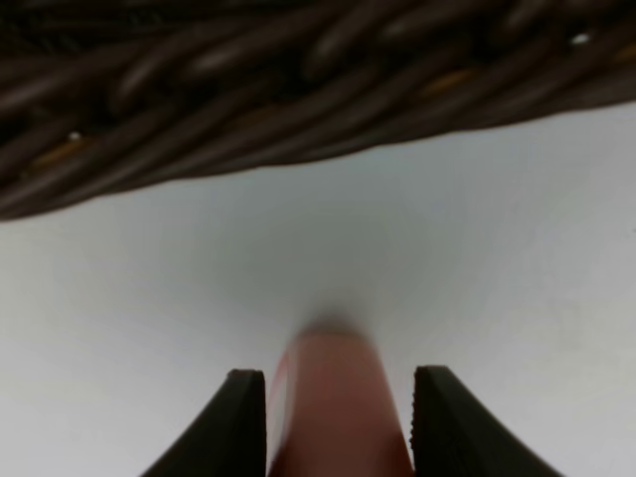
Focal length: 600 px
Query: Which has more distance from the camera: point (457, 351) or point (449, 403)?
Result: point (457, 351)
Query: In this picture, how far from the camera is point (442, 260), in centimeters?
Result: 16.5
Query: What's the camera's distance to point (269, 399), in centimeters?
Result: 16.5
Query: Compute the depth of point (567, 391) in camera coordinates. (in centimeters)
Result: 17.1
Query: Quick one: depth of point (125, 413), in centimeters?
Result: 16.7
